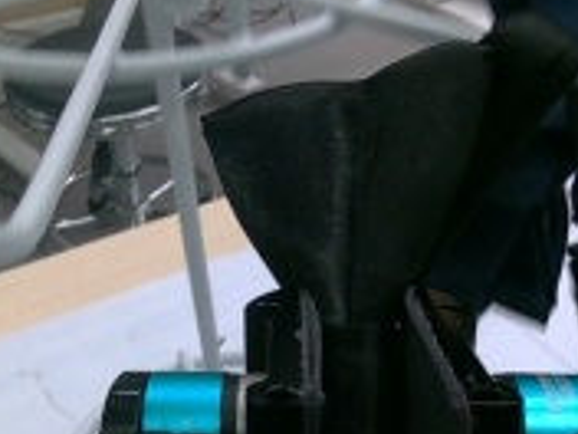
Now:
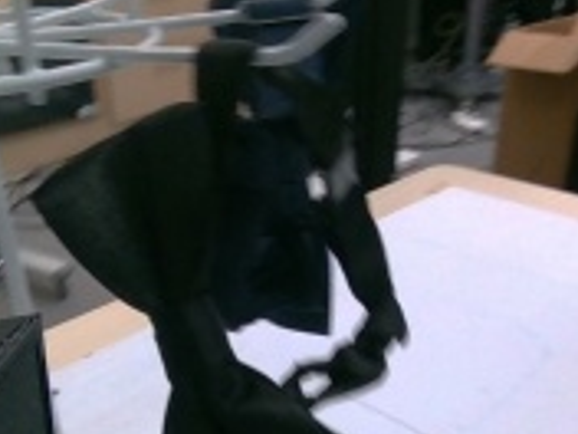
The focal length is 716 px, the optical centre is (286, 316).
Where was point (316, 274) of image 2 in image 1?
[548, 273]
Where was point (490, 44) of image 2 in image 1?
out of view
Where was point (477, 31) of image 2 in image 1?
out of view
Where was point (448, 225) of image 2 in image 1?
out of view
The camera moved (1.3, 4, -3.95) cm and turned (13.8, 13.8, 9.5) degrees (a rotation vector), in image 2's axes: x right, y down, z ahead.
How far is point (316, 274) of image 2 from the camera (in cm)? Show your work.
In image 1: (548, 273)
Lens distortion: small
With the camera's turn undone = (548, 273) rotated by (-13.8, -13.8, -9.5) degrees = (370, 417)
Disparity in y = 417 - 274 = 143 px
Pixels from centre = 417 - 316 = 101 px
Depth = (focal length * move down - pixels from centre * move ahead) / disparity = (716 * 4 - 101 * (-3.95)) / 143 = (2864 - (-398.95)) / 143 = 3262.95 / 143 = 22.8 cm
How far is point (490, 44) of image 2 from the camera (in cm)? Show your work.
In image 1: out of view, so can't triangulate
Depth by eye ~ 348.1 cm
